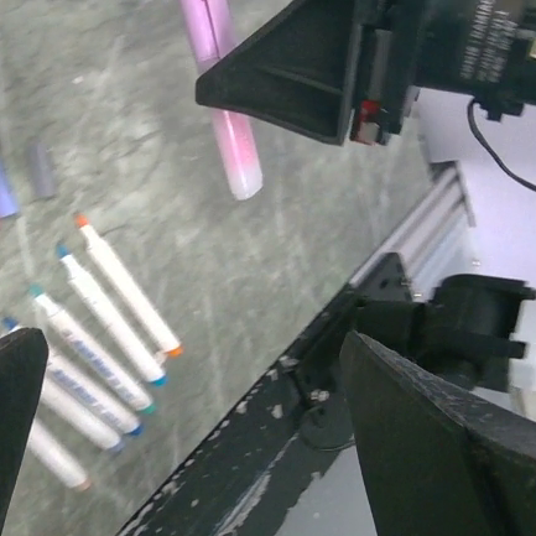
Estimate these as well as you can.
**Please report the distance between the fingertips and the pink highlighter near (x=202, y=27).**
~0.172 metres

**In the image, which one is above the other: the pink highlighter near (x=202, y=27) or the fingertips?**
the pink highlighter near (x=202, y=27)

